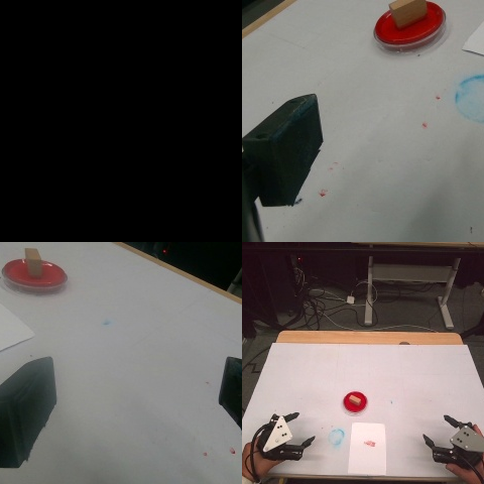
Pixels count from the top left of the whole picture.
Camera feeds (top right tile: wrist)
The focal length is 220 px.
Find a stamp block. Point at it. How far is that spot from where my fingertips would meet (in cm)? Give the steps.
Where the fingertips would meet: at (402, 111), depth ~ 10.8 cm
Stamp block: at (407, 12), depth ~ 22.0 cm
Ahead = object depth - fingertip depth = 22.0 - 10.8 = 11.2 cm
Right of the fingertips ~ 1.0 cm
Down from the fingertips ~ -10.5 cm
Straight-line distance = sqrt(ahead**2 + right**2 + down**2) = sqrt(11.2**2 + 1.0**2 + (-10.5)**2) = 15.4 cm
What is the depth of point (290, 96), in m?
0.241
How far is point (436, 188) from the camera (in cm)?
14.4
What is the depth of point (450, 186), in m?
0.143
